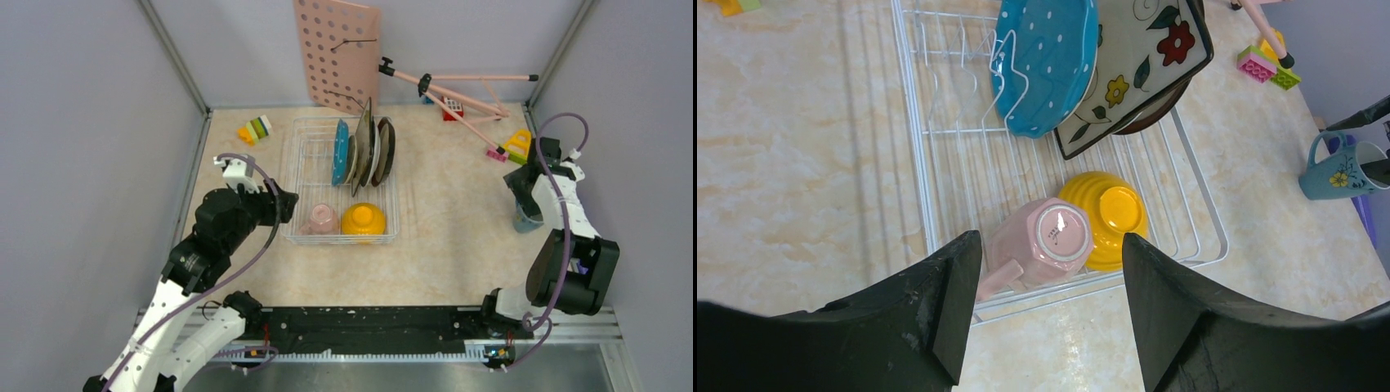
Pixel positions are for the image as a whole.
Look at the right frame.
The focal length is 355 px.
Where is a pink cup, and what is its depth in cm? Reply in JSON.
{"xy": [1043, 240], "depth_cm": 28.5}
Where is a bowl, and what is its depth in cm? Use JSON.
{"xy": [1107, 216], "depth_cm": 38.8}
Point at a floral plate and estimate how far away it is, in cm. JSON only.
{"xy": [1142, 67], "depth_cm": 35.5}
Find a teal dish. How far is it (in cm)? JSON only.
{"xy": [1043, 61], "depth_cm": 38.9}
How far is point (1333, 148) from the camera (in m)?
0.71
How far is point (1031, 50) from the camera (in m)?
0.41
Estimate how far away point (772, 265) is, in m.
0.33
